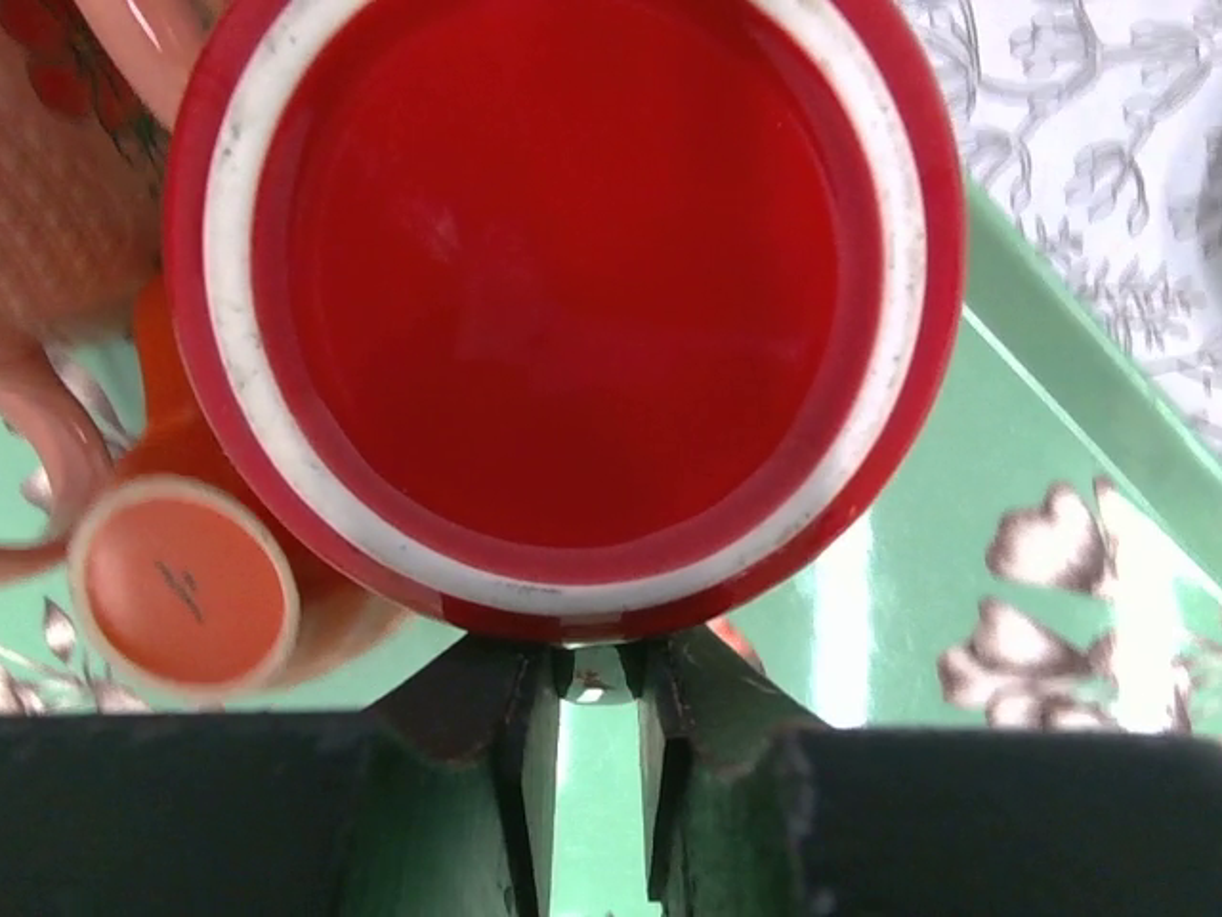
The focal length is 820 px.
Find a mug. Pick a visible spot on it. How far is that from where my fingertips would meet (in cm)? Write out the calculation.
Where the fingertips would meet: at (599, 571), depth ≈ 14.9 cm
Mug: at (564, 228), depth ≈ 8.8 cm
Forward = object depth − fingertip depth = 8.8 − 14.9 = -6.1 cm
Right of the fingertips ≈ -0.3 cm
Down from the fingertips ≈ -4.4 cm
Distance = √(forward² + right² + down²) = √((-6.1)² + (-0.3)² + (-4.4)²) = 7.5 cm
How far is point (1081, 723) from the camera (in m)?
0.183
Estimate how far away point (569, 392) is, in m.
0.091
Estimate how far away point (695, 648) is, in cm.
9.7
